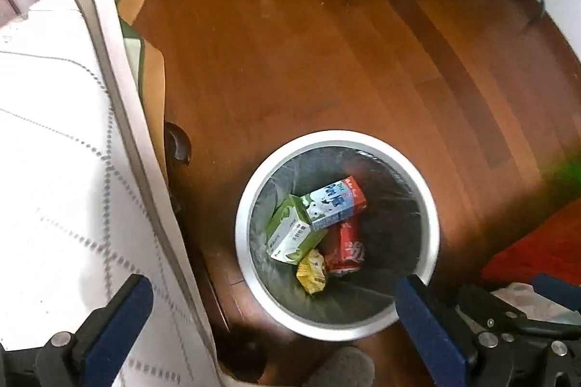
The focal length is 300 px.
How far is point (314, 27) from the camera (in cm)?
70.1
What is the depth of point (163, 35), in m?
0.683
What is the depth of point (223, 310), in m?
0.543
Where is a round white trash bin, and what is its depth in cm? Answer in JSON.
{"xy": [431, 230], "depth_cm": 32.2}
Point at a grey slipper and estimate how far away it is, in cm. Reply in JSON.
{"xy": [340, 369], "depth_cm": 46.5}
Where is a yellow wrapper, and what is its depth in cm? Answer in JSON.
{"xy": [312, 273], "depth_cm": 45.9}
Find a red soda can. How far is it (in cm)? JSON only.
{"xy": [345, 251], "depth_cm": 42.9}
